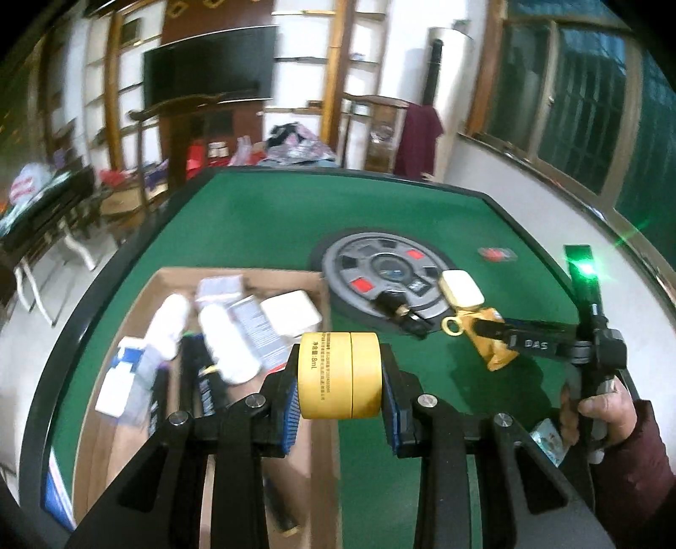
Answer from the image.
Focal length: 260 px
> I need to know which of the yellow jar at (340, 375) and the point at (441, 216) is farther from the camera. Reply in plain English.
The point at (441, 216).
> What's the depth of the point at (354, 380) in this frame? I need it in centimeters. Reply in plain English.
I'd say 9.6 cm.
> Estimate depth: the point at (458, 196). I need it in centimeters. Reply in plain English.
Roughly 67.3 cm from the viewpoint.
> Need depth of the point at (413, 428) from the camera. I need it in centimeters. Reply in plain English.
6.9 cm or so.
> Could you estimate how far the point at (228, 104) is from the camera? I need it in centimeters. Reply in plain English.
It's 160.6 cm away.
